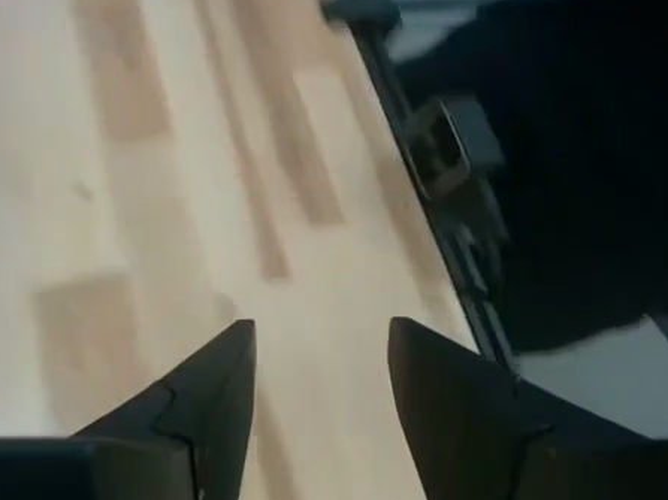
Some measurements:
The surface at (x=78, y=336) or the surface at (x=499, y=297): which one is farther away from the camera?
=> surface at (x=499, y=297)
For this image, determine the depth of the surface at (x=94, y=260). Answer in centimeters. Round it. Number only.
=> 25
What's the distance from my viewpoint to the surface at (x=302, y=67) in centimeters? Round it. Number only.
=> 33
